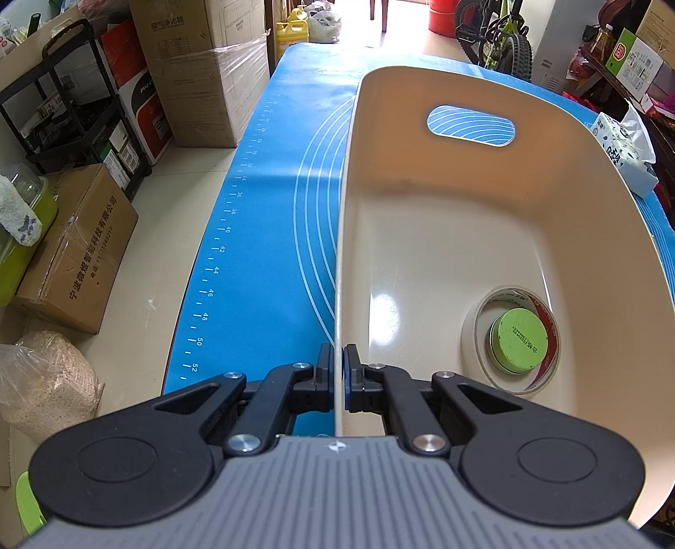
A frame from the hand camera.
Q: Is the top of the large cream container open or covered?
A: It is open, with nothing covering the top.
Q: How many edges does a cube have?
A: Twelve edges
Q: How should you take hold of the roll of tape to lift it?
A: Pinch its ring wall gently with one finger inside the ring and one outside, avoiding the small round item in the middle.
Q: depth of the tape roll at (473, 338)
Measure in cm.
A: 20.5 cm
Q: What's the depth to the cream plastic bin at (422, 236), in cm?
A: 25.7 cm
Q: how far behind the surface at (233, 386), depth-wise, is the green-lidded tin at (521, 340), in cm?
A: 12.3 cm
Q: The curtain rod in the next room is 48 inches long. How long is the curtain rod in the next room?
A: The curtain rod is 48 inches long.
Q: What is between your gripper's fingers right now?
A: The wall of the cream bin
